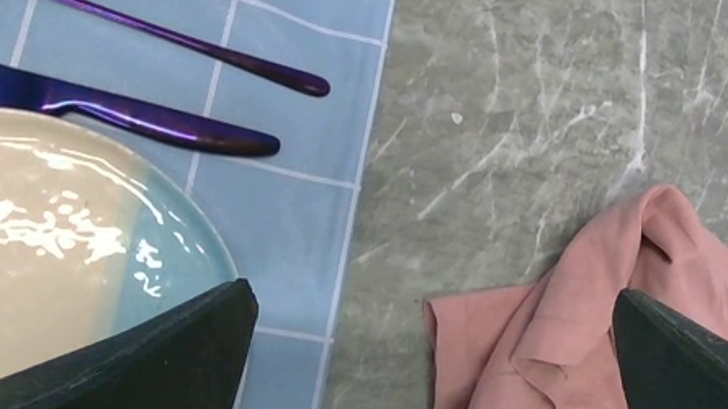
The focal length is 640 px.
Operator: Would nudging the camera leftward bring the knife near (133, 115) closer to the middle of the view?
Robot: yes
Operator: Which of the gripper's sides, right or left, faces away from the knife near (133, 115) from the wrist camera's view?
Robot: right
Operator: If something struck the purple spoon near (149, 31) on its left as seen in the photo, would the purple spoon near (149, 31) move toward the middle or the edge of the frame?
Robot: the middle
